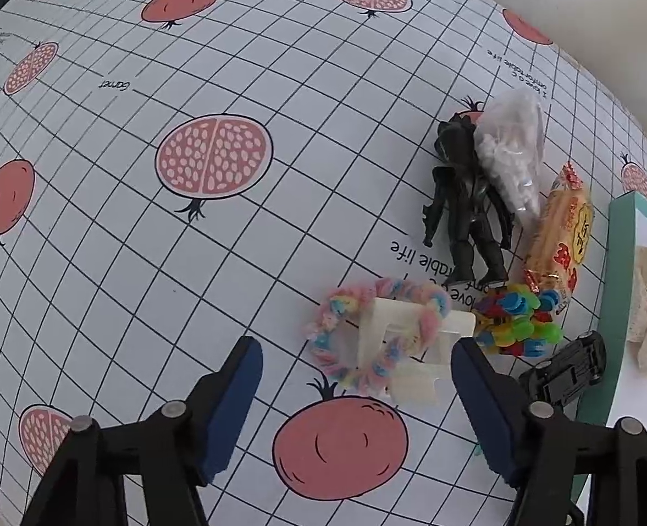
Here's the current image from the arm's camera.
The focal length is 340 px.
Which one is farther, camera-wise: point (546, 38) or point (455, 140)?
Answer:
point (546, 38)
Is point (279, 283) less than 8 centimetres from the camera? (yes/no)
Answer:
no
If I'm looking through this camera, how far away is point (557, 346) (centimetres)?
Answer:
17.9
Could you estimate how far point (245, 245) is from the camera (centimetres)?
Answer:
17.5
